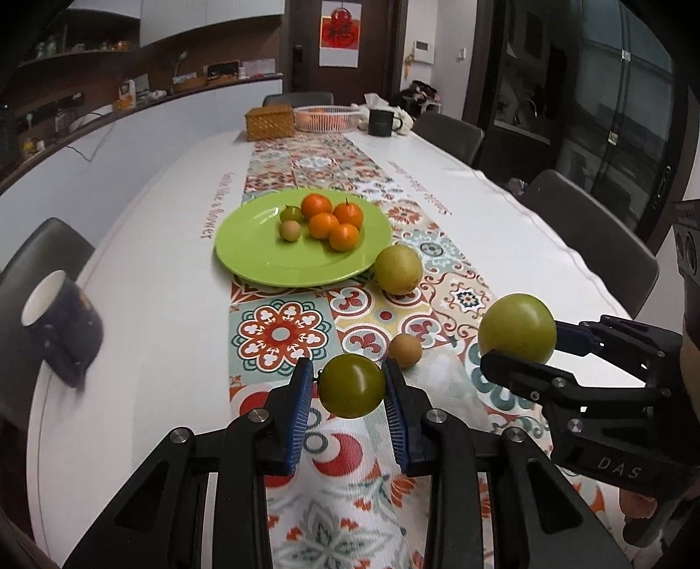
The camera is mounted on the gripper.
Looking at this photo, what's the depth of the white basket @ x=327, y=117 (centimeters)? 74.7 cm
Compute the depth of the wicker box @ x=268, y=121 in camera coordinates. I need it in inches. 27.4 in
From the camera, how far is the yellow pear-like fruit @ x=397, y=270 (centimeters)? 24.7 cm
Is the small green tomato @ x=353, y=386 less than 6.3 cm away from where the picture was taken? no
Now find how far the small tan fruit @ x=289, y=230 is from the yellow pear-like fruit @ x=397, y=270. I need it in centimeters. 14.4 cm
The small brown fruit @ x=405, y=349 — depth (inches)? 8.0 in
